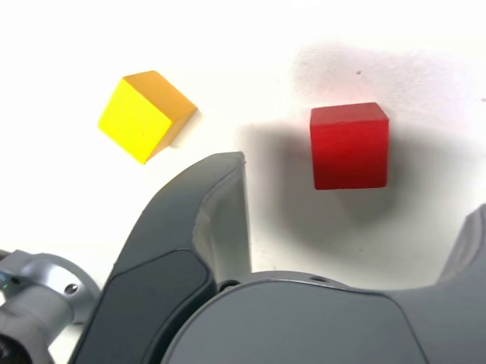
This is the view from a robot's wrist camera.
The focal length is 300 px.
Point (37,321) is 56 mm above the table.
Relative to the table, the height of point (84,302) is 16 mm.
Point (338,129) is 40 mm above the table.
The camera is 200 mm above the table.
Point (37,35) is 0 mm above the table.
